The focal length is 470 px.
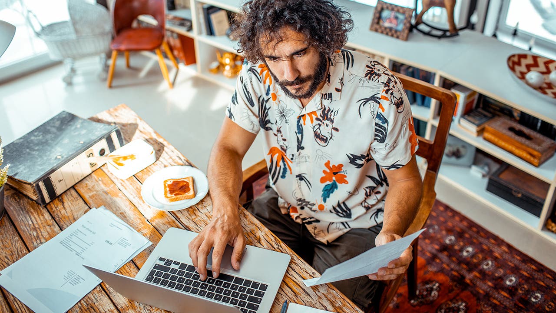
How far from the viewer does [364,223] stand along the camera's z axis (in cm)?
162

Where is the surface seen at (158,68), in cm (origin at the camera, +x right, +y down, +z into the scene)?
(-104, -77, 408)

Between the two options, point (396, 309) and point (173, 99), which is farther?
point (173, 99)

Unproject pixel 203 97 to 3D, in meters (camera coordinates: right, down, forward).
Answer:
(-0.58, -0.46, 3.62)

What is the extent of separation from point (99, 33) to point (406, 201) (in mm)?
3038

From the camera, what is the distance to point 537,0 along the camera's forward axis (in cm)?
277

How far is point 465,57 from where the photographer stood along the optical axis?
246 centimetres

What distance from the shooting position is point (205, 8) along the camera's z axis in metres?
3.47

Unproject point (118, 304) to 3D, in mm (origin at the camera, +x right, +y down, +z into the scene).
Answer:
(-399, 372, 1174)

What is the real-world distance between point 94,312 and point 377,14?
224 centimetres

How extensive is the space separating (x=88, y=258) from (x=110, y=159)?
388 millimetres

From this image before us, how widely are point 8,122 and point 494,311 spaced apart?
3.25 metres

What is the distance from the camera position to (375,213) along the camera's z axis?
1623 millimetres

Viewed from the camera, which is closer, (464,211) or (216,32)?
(464,211)

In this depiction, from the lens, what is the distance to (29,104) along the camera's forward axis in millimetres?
3521

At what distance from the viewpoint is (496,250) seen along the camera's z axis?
2.30m

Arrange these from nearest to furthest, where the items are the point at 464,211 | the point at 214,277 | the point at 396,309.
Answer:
the point at 214,277
the point at 396,309
the point at 464,211

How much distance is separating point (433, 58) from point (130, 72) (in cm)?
259

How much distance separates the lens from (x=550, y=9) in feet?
9.02

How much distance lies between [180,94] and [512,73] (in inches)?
93.1

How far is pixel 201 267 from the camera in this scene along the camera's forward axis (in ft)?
4.01

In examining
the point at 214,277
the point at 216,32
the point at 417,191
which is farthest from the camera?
the point at 216,32
